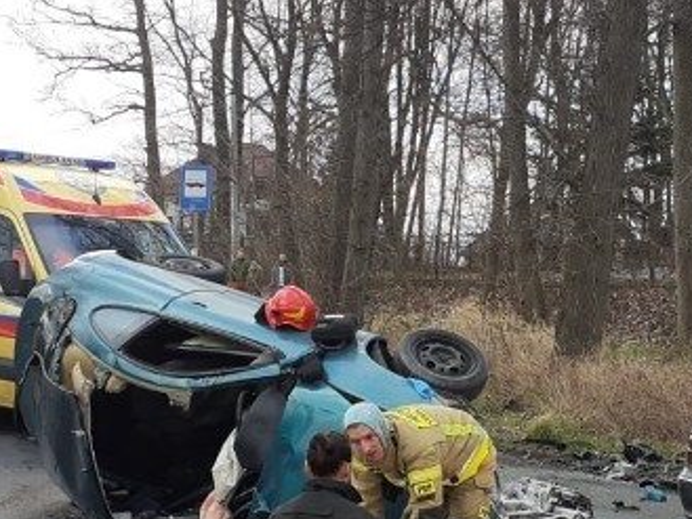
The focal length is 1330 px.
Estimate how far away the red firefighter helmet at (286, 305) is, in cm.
807.0
